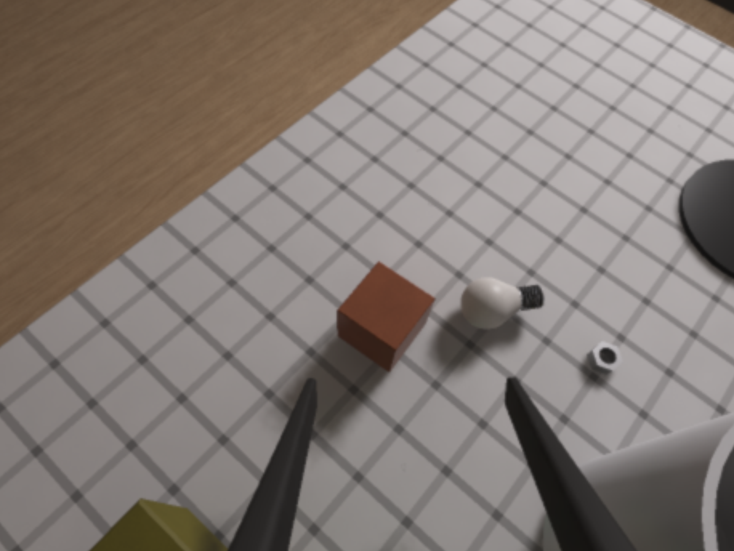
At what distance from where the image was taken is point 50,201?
1.10m

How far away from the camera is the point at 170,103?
4.108 ft

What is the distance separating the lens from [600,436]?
0.22 meters

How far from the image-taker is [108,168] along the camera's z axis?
1152mm

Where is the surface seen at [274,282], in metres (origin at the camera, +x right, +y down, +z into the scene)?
(-0.045, 0.004, 0.253)

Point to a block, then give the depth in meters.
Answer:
(383, 316), 0.213 meters

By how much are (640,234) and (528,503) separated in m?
0.16

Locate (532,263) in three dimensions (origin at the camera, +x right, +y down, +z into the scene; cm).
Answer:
(8.7, -0.6, 26.5)

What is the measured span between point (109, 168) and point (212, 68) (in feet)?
1.23

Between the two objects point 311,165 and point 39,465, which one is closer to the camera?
point 39,465

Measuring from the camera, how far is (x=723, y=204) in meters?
0.28

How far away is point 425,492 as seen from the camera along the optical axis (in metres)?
0.21

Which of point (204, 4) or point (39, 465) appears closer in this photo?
point (39, 465)

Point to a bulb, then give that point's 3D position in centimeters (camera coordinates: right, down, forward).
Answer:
(497, 301), at (5.9, 1.2, 22.7)

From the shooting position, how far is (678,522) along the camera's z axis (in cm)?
12.1

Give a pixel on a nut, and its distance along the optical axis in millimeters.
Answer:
[609,353], 239 millimeters

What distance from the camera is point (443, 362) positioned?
0.24 meters

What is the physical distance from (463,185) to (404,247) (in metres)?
0.06

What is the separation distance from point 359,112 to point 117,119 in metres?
1.11
